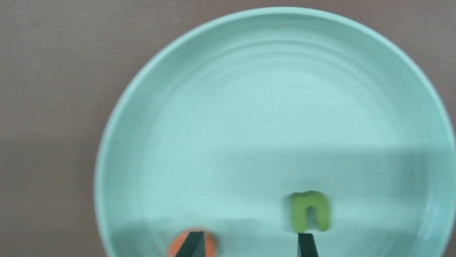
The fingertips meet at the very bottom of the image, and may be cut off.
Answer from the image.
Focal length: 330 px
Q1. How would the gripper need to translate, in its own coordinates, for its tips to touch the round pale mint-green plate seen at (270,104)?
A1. right by 0.9 centimeters; up by 7.2 centimeters; forward by 3.8 centimeters

